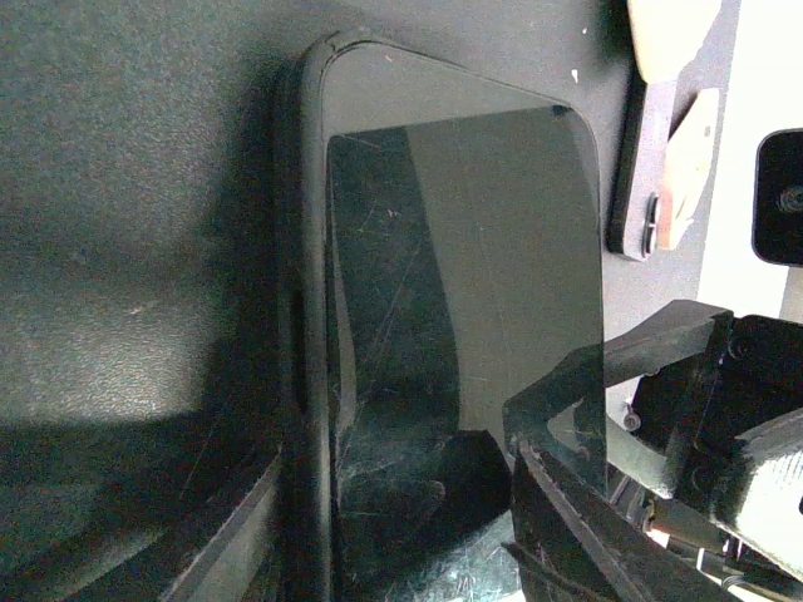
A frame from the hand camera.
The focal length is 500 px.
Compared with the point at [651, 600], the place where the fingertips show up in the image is higher.
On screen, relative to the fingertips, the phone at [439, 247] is higher.
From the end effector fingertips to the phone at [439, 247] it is 4.4 cm.
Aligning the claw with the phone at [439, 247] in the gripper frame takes 0.6 cm right and 4.1 cm up.
